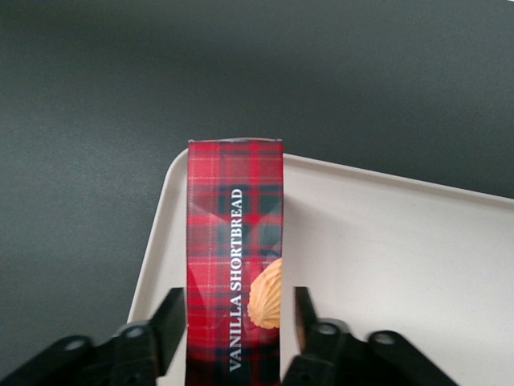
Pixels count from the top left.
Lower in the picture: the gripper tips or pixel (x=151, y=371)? pixel (x=151, y=371)
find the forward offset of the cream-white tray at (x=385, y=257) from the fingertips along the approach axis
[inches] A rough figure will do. about 2 inches
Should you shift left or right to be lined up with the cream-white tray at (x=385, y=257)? right
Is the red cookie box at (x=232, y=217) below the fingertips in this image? no
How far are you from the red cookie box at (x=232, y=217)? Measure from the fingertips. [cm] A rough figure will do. about 6 centimetres
